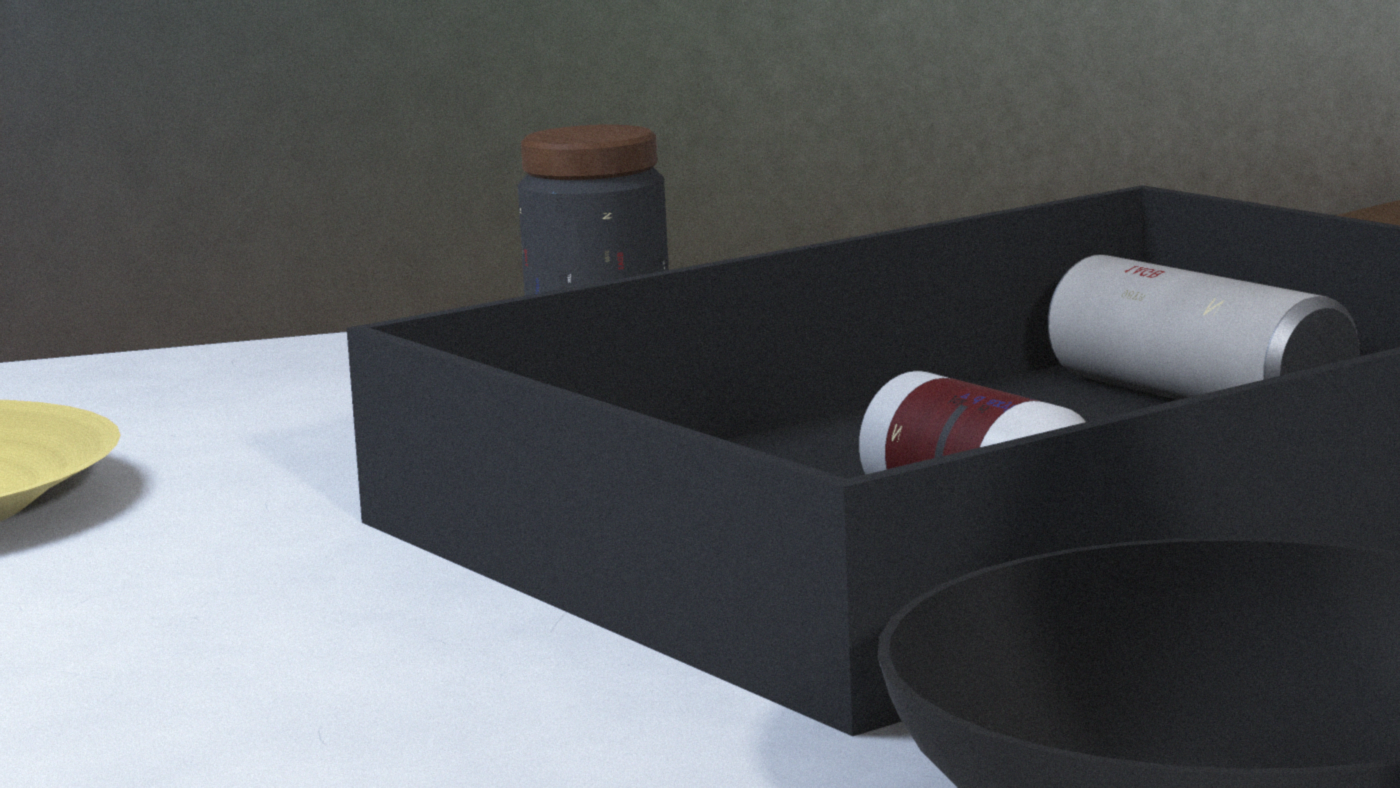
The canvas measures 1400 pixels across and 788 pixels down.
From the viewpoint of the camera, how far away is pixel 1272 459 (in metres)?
0.89

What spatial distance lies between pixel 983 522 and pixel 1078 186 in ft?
13.78

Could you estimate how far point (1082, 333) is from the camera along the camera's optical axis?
117.3 cm

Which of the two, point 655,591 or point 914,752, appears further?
point 655,591

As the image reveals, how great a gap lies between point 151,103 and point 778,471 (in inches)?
119.65

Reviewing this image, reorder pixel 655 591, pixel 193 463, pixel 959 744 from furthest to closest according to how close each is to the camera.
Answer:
pixel 193 463
pixel 655 591
pixel 959 744

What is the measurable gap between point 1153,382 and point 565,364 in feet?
0.81

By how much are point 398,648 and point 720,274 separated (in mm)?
271

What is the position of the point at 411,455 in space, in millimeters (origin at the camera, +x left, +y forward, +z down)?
(104, 1009, 22)

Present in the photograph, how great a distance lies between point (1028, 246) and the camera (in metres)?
1.21

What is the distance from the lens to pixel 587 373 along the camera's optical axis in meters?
1.09

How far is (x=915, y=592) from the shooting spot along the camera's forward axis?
2.675ft

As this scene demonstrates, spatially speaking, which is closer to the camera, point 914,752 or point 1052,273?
point 914,752

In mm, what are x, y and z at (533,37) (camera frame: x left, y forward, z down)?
(245, 4131, -525)

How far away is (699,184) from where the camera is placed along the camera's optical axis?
438.5cm

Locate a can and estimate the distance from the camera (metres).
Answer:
(1188, 328), 1.123 metres

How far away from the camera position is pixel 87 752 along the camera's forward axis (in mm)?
827

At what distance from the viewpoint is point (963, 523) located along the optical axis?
82.1 cm
